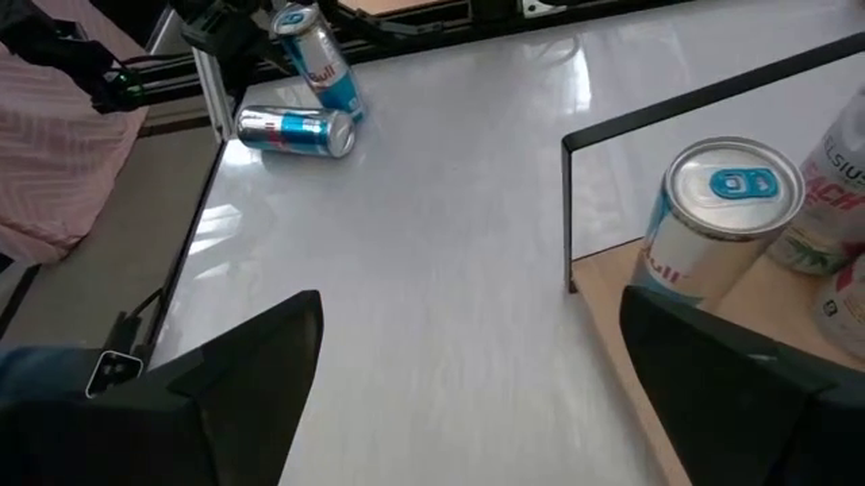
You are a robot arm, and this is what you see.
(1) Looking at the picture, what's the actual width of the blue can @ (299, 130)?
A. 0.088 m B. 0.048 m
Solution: B. 0.048 m
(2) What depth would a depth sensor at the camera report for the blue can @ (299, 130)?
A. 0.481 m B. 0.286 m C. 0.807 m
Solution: A. 0.481 m
